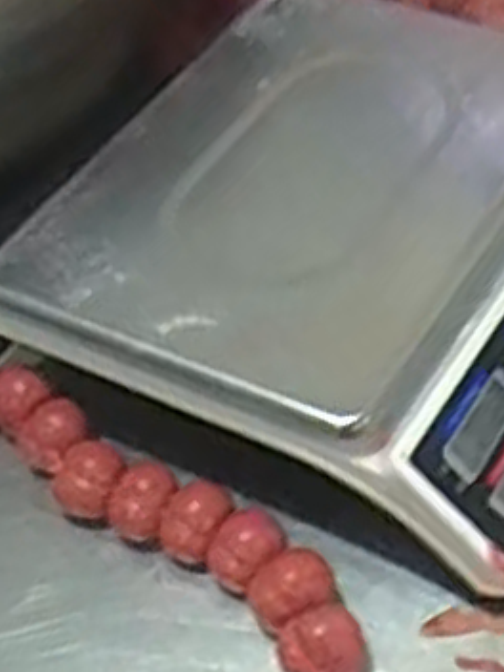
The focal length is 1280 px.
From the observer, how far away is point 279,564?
0.610 metres

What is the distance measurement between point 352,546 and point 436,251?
0.511ft

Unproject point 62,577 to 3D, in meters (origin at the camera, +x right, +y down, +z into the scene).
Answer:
(-0.096, 0.123, 0.650)

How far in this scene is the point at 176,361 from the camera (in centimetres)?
62.6

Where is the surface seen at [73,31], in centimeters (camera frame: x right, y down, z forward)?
(-10.8, -18.5, 82.1)

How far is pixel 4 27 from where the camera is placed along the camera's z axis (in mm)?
764

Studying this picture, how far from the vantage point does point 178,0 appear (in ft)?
2.902

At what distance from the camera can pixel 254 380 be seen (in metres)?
0.610

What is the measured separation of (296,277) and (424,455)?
11.8cm

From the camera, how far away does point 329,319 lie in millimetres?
627

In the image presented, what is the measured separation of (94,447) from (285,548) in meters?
0.119

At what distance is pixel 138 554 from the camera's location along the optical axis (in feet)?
2.143

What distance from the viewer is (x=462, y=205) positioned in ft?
2.197

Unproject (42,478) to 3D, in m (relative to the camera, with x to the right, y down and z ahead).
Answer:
(-0.110, 0.075, 0.680)

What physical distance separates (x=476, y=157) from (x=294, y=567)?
250 mm

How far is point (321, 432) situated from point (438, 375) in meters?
0.066

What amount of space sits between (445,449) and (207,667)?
15.6 centimetres

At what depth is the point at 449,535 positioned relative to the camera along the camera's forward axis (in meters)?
0.587
